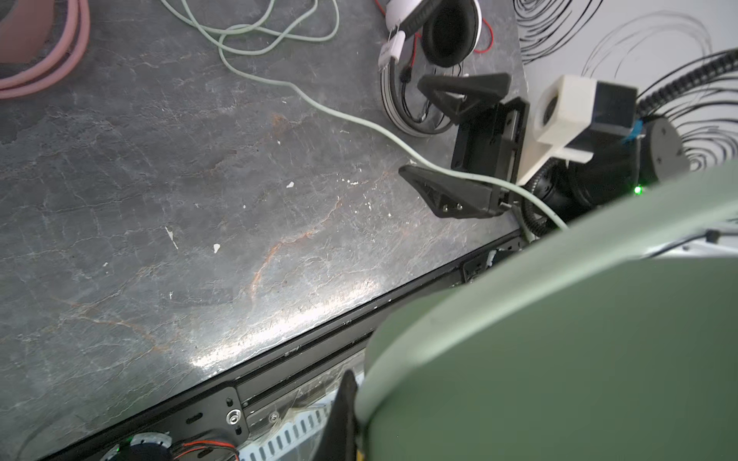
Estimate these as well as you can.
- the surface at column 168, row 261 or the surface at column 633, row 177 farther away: the surface at column 168, row 261
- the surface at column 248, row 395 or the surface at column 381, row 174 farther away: the surface at column 381, row 174
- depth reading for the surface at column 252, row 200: 328 millimetres
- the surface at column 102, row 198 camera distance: 260 millimetres
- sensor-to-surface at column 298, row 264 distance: 355 millimetres
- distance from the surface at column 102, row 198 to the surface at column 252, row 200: 139 millimetres
